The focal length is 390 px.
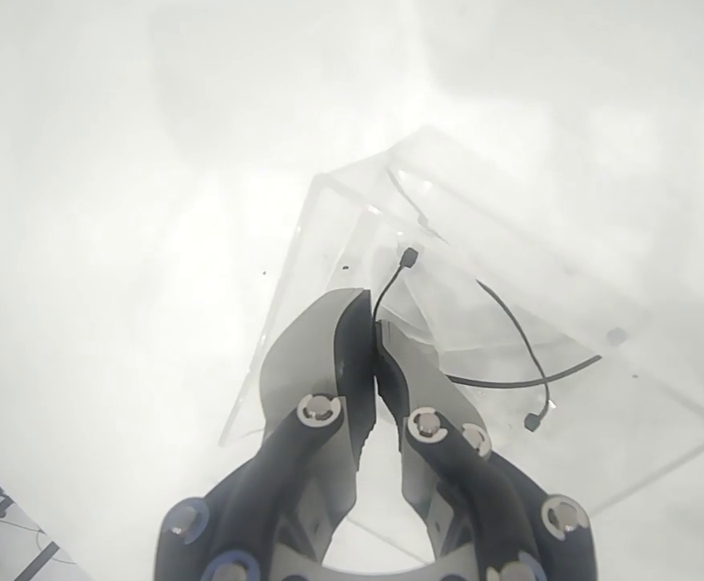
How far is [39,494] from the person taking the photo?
1.046 ft

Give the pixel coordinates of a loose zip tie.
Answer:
(526, 343)

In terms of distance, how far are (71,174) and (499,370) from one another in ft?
0.554

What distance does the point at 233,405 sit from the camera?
17.6cm

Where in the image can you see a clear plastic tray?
[654, 419]

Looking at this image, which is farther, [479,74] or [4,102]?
[4,102]

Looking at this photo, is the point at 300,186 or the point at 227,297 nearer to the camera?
the point at 300,186

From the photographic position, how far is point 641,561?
0.457 ft

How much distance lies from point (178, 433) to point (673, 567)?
0.795 feet

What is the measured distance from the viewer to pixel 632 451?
12.0 cm

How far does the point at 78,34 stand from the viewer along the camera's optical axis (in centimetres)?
12.3

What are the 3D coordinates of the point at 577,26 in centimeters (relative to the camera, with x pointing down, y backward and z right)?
(-5.8, -8.3, 4.9)

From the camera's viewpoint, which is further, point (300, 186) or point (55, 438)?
point (55, 438)

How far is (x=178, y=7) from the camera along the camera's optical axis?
110mm

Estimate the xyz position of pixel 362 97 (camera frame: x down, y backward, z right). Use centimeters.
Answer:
(-5.0, -10.4, 0.3)

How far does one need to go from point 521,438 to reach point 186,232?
143mm

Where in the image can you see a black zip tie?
(386, 284)

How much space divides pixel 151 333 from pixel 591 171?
174mm

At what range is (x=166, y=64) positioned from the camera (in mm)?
118

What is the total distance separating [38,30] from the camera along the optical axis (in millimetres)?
127
